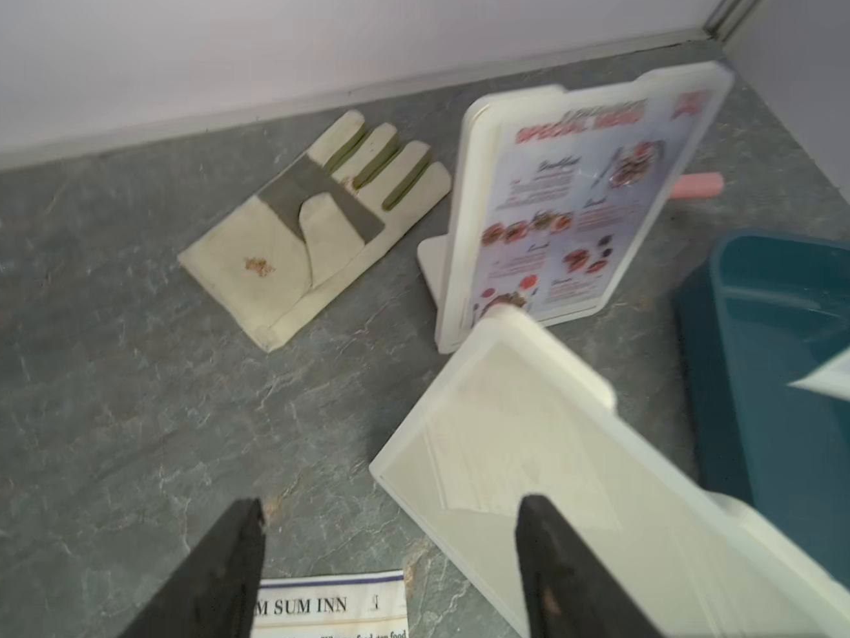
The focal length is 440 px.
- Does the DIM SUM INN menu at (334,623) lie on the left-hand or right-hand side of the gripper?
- Left
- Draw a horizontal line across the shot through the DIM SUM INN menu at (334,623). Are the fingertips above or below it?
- Above
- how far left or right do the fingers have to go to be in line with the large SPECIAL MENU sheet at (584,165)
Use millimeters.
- Right by 129 millimeters
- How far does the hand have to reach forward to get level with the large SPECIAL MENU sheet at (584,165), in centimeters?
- 21.4 centimeters
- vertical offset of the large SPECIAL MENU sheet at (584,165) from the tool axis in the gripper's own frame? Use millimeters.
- Up by 22 millimeters
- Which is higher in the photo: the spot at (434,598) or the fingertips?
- The fingertips
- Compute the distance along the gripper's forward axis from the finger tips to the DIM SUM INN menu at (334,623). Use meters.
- 0.108 meters
